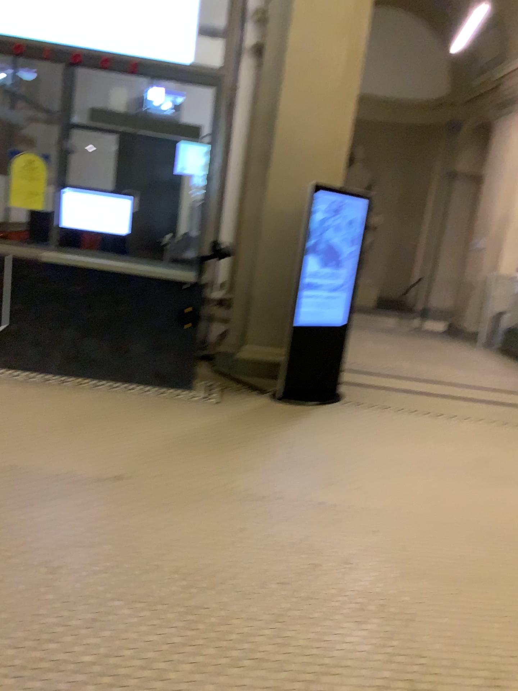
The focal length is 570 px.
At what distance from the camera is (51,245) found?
4.55 metres

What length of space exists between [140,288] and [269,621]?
10.1 ft

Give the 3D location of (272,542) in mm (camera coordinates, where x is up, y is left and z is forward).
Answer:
(-920, -65, 2570)

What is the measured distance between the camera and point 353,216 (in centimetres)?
477

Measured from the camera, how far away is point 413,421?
181 inches

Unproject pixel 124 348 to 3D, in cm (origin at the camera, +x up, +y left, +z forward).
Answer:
(-8, 110, 469)

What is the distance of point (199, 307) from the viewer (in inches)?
183

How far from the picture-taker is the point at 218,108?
4410mm

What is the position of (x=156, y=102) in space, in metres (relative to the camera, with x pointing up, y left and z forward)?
(1.91, 0.82, 4.64)

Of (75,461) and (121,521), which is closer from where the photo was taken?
(121,521)

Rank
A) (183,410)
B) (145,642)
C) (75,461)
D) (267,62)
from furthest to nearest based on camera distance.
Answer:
(267,62), (183,410), (75,461), (145,642)

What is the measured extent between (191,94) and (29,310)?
7.14 ft

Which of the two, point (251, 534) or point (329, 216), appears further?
point (329, 216)

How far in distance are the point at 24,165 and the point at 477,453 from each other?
400cm

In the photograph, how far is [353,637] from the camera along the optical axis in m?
2.04

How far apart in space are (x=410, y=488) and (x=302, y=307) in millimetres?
1931

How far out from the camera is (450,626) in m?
2.17

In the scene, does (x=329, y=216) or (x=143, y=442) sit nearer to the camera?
(x=143, y=442)

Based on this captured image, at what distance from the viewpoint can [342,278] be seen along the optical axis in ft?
16.0

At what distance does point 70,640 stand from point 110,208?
3.56 metres

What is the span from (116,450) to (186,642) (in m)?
1.57

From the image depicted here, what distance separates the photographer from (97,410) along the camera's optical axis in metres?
3.89

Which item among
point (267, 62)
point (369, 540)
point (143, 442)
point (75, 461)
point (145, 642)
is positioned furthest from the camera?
point (267, 62)
